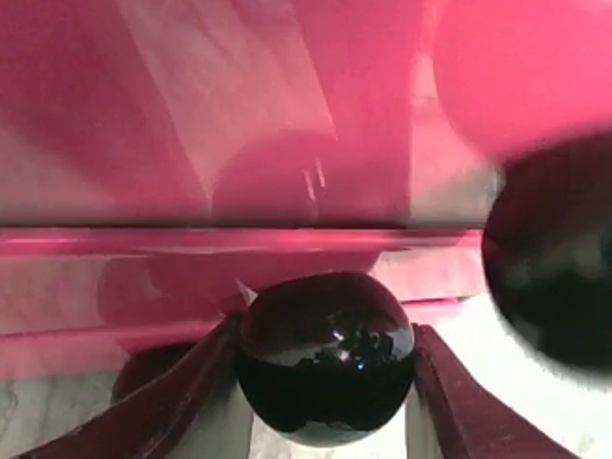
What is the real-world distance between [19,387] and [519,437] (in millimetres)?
138

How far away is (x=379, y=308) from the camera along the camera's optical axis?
0.432 ft

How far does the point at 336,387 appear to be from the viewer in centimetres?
12.2

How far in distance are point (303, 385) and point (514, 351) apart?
18.9 centimetres

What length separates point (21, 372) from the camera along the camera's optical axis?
0.177 m

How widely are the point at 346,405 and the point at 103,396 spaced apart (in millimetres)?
94

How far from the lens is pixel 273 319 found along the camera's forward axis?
0.128 meters

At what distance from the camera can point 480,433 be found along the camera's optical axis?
87 mm

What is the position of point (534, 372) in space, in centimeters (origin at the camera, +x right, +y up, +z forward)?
(9.4, -5.9, 29.3)

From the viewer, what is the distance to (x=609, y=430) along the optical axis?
0.310m

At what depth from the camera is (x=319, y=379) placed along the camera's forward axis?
122 mm

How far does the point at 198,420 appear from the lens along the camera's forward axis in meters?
0.092

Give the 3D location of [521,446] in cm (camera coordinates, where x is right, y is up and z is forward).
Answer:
(2.5, -2.5, 8.2)

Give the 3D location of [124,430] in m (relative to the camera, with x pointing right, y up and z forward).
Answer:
(-0.021, -0.024, 0.088)

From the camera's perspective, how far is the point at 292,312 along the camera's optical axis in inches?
5.03
